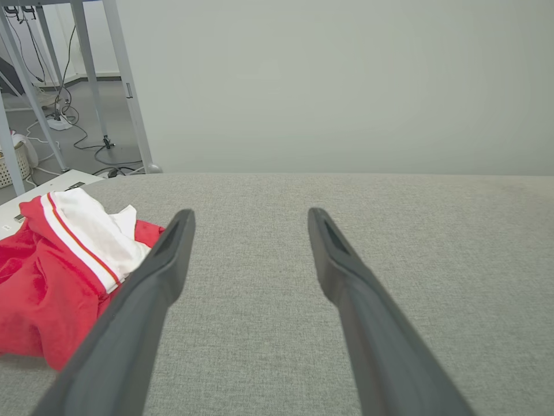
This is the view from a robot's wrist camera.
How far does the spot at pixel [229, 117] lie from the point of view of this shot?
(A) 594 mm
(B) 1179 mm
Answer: A
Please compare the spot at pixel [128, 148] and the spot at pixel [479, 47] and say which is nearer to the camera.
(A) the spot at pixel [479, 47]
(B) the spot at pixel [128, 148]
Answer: A
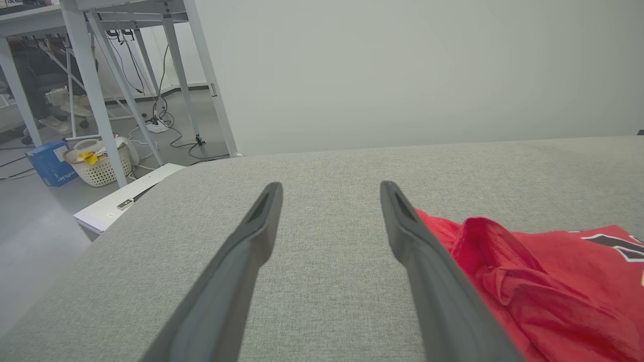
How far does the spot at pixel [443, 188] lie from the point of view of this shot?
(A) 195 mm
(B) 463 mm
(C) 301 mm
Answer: C
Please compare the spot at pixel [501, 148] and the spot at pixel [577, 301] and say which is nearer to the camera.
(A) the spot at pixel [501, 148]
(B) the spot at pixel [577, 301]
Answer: B
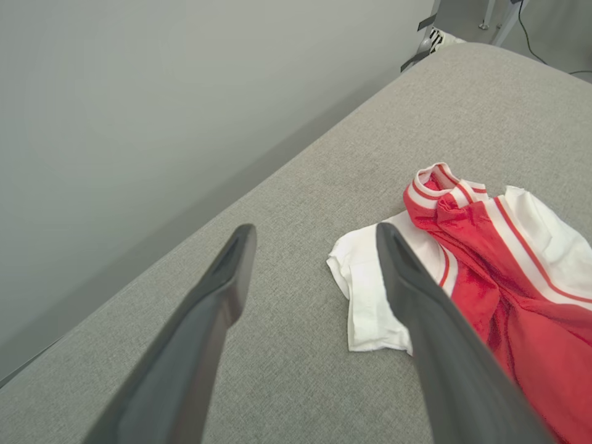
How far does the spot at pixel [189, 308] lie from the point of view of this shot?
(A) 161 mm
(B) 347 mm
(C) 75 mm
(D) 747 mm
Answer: C
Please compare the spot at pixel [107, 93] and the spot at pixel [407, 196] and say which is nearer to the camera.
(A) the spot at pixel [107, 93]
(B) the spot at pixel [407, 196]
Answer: B
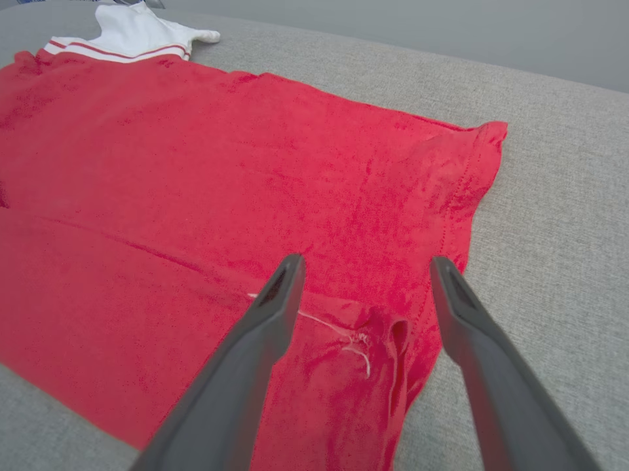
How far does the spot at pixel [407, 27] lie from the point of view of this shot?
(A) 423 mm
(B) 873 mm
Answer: A
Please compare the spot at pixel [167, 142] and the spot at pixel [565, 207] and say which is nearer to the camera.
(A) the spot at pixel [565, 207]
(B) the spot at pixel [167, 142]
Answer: A
